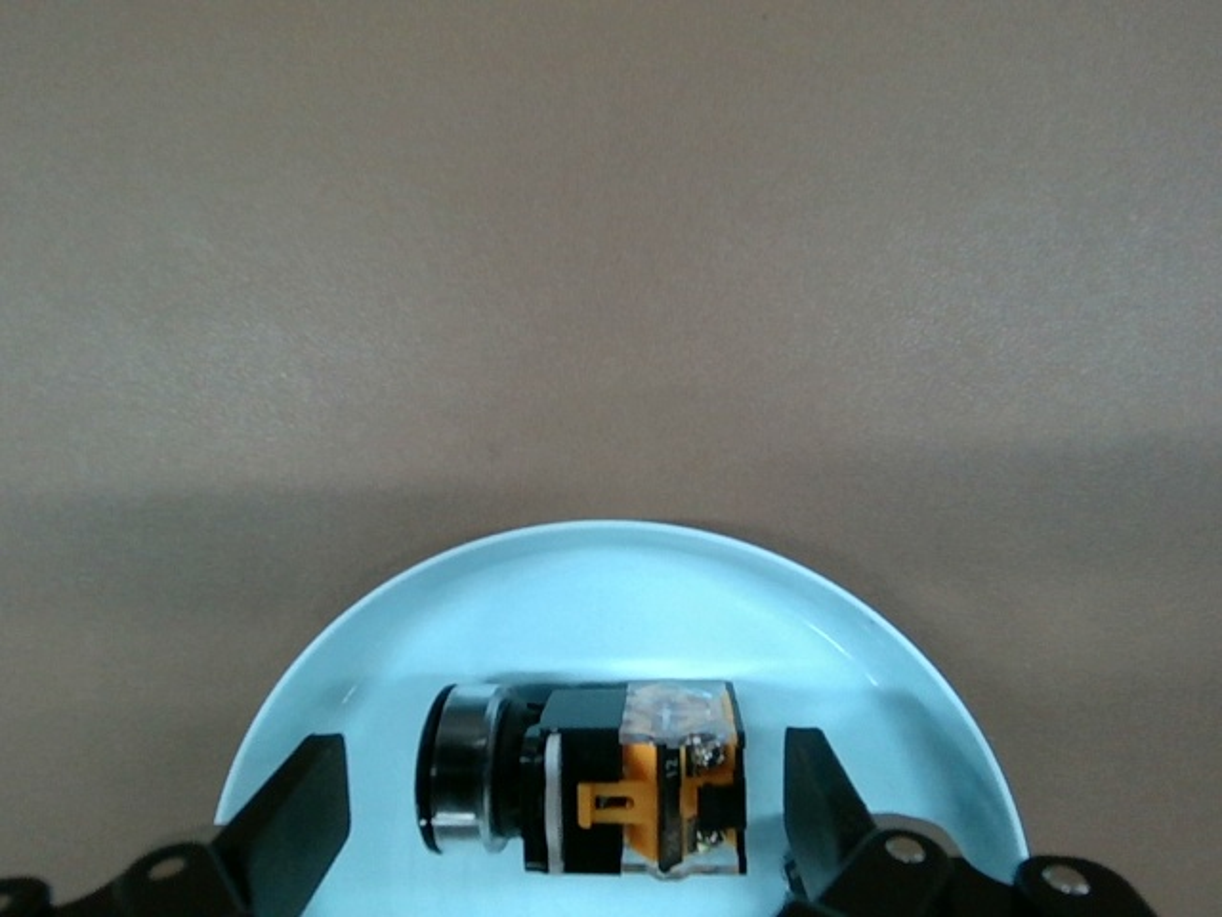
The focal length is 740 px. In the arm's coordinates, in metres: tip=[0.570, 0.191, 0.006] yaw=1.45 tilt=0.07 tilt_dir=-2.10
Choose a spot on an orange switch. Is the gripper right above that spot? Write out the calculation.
Orange switch: pixel (590, 805)
Spot straight below the gripper: (570, 746)
Error right in the picture ≈ 0.006 m
Error up in the picture ≈ -0.003 m
Picture right, in the arm's axes = (cos(yaw), sin(yaw)) = (cos(1.45), sin(1.45)) = (0.121, 0.993)
Picture up, in the arm's axes = (-sin(yaw), cos(yaw)) = (-0.993, 0.121)
Move = error right × picture right + error up × picture up = 0.006 × (0.121, 0.993) + (-0.003) × (-0.993, 0.121) = (0.004, 0.006) m
New position = tip + move = (0.570, 0.191) + (0.004, 0.006) = (0.574, 0.197) m
Distance to move = √(0.004² + 0.006²) = 0.007 m
Lined up (within 0.02 m)? 0.007 < 0.02, so yes
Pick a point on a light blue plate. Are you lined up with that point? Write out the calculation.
Light blue plate: pixel (632, 591)
Spot straight below the gripper: (570, 746)
Error right in the picture ≈ 0.014 m
Error up in the picture ≈ 0.032 m
Picture right, in the arm's axes = (cos(yaw), sin(yaw)) = (cos(1.45), sin(1.45)) = (0.121, 0.993)
Picture up, in the arm's axes = (-sin(yaw), cos(yaw)) = (-0.993, 0.121)
Move = error right × picture right + error up × picture up = 0.014 × (0.121, 0.993) + 0.032 × (-0.993, 0.121) = (-0.030, 0.018) m
New position = tip + move = (0.570, 0.191) + (-0.030, 0.018) = (0.540, 0.209) m
Distance to move = √((-0.030)² + 0.018²) = 0.035 m
Lined up (within 0.02 m)? 0.035 ≥ 0.02, so no
